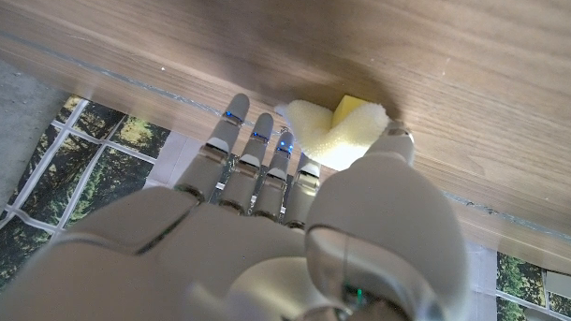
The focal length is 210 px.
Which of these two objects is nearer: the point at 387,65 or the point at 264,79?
the point at 387,65

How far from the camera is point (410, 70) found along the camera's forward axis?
7.9 centimetres

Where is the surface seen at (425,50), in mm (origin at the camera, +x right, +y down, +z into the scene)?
(48, -35, 70)

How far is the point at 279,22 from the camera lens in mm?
86

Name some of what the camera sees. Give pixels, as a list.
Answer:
- sponge [320, 133]
- brighter yellow block [347, 109]

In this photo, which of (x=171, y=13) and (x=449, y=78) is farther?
(x=171, y=13)

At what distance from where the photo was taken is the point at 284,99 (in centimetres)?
13.6

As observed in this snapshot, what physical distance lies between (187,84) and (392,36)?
163 mm

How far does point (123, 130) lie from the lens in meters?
0.54

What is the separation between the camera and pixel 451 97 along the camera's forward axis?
0.08 metres

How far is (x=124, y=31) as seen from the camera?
0.15 m

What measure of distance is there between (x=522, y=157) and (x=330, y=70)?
0.10 metres

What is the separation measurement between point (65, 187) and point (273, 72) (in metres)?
0.63

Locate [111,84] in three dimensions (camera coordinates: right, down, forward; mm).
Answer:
(-222, -90, 280)

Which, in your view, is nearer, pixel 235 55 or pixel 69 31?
pixel 235 55

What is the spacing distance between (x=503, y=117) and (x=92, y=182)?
2.214 feet

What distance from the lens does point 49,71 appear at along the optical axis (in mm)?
368

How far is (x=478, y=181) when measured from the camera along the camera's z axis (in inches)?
4.89
